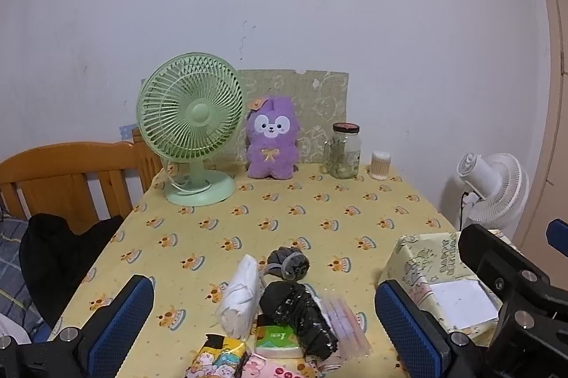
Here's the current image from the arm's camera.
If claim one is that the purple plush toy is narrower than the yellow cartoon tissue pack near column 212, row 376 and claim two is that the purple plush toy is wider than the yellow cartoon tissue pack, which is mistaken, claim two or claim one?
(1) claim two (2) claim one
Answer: 2
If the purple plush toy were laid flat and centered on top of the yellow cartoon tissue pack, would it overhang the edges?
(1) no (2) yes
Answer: 2
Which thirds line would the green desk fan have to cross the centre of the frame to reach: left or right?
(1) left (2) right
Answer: 2
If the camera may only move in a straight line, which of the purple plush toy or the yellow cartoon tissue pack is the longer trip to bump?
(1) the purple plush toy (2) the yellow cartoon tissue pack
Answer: 1
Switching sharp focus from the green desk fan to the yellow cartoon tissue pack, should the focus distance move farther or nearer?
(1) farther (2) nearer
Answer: 2
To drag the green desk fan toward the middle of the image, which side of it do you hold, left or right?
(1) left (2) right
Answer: 2
